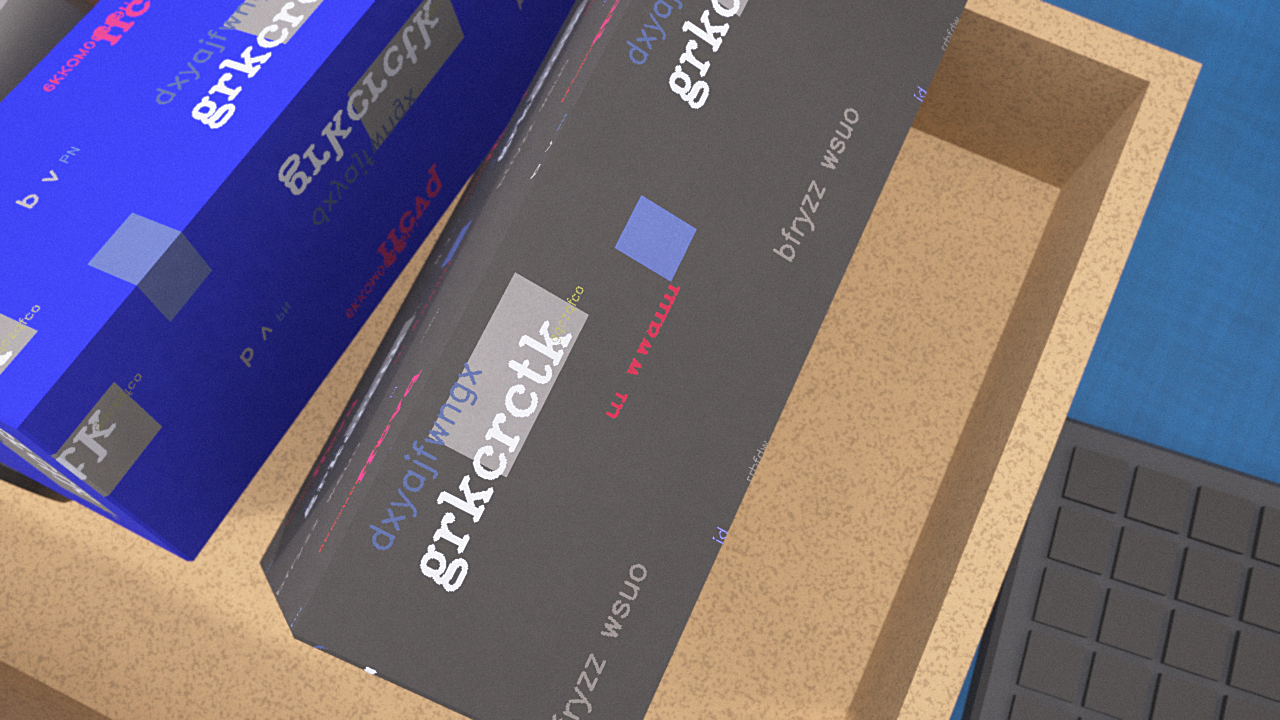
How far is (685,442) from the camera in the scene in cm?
22.1

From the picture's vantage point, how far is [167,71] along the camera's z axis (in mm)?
270

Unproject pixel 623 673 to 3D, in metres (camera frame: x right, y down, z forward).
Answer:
(-0.003, 0.057, 0.213)

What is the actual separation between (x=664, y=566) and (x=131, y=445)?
12.0 centimetres

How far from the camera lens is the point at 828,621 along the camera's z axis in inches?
13.78

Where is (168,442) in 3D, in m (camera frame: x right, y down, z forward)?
(-0.105, 0.018, 0.260)

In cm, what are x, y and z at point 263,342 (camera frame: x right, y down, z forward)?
(-8.9, -0.4, 27.7)

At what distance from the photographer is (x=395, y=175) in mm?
300

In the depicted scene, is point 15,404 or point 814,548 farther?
point 814,548

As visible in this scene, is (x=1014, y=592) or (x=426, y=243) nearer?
(x=1014, y=592)

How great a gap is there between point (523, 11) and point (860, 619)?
0.203m

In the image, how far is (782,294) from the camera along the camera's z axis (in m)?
0.231

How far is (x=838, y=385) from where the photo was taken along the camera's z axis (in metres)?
0.369

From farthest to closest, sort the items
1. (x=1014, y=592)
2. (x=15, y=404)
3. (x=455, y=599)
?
(x=1014, y=592), (x=15, y=404), (x=455, y=599)

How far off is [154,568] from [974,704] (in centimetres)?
24.8

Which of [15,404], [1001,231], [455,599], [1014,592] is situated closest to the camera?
[455,599]

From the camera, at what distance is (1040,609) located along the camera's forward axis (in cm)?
33.8

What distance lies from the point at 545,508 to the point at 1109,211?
0.599 feet

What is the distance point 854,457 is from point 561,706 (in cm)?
17.7

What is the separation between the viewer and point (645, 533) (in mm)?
217

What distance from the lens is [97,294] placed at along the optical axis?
0.778ft

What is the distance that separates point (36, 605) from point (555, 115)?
0.237 metres
